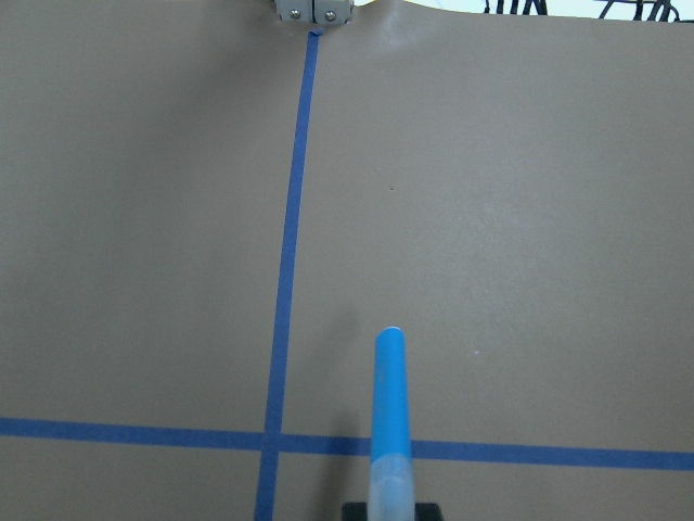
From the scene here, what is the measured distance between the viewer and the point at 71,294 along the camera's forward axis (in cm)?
33.8

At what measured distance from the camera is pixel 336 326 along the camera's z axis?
32.8cm

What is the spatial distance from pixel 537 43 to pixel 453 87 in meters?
0.102

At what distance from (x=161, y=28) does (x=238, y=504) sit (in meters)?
0.418

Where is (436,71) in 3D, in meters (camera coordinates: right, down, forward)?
(0.079, -0.167, 0.445)

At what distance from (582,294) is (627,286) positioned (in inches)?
1.30

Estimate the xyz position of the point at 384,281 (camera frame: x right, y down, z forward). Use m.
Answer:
(0.026, 0.016, 0.344)

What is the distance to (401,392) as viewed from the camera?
0.676 feet

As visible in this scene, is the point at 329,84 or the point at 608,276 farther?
the point at 329,84

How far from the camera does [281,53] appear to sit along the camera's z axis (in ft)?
1.490

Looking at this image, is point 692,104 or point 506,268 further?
point 692,104

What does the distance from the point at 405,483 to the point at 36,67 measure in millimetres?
476

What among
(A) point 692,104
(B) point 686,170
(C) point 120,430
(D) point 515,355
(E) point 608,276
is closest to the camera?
(C) point 120,430

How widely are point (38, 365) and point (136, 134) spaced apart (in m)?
0.194

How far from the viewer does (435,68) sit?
0.446 m

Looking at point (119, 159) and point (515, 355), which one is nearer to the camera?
point (515, 355)

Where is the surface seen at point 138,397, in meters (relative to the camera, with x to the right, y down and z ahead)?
(-0.128, 0.085, 0.305)

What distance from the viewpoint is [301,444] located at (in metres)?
0.292

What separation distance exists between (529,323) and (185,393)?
8.81 inches

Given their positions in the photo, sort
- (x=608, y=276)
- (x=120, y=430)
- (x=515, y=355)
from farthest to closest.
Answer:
(x=608, y=276)
(x=515, y=355)
(x=120, y=430)

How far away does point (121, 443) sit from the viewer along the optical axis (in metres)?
0.292

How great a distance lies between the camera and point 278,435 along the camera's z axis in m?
0.294

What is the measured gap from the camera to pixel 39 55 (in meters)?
0.452
